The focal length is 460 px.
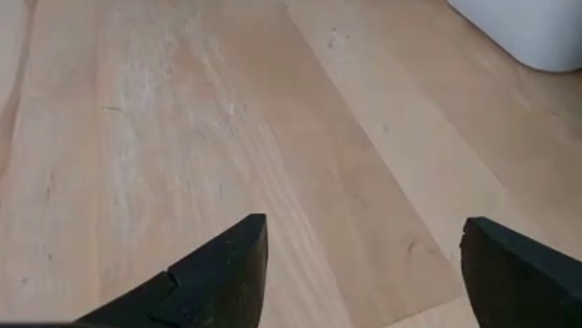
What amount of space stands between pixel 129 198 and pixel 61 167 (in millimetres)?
49

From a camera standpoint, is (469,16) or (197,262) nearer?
(197,262)

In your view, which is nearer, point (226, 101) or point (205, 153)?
point (205, 153)

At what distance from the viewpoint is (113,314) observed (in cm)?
6.3

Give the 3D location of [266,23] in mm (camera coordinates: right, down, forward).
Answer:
(-18, -105, 341)

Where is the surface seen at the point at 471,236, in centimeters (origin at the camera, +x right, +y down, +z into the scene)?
(3.9, 1.6, 9.7)

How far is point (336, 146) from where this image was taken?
245 millimetres

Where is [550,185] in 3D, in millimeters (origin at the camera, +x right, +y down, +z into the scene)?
(126, 11, 215)

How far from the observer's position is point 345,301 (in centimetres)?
18.3

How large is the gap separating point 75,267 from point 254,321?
141 millimetres

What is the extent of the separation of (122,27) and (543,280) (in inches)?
13.74

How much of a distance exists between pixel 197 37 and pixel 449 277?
0.241 meters

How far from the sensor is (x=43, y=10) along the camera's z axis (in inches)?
14.91

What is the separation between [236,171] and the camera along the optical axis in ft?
0.780

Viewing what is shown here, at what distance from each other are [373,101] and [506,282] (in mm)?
196

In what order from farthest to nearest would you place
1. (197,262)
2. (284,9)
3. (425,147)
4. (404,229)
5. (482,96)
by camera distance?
1. (284,9)
2. (482,96)
3. (425,147)
4. (404,229)
5. (197,262)

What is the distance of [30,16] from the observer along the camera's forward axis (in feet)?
1.227

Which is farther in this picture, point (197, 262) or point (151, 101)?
point (151, 101)

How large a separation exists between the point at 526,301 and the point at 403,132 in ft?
0.587

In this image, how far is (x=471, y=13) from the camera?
31.3cm

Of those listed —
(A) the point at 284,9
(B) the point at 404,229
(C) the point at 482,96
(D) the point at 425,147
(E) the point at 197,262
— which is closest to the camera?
(E) the point at 197,262

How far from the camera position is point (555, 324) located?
6.8 centimetres

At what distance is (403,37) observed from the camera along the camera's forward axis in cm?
31.5
